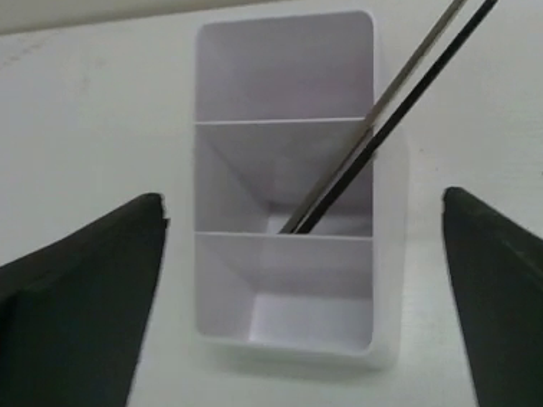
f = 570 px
Operator: Estimate how far from the lens the thin grey chopstick at (367, 125) is. (Unit: cm)
Robot: It's about 26.3 centimetres away.
Operator: Looking at this picture, how long is the white organizer, in cm?
Robot: I'd guess 18.6 centimetres.
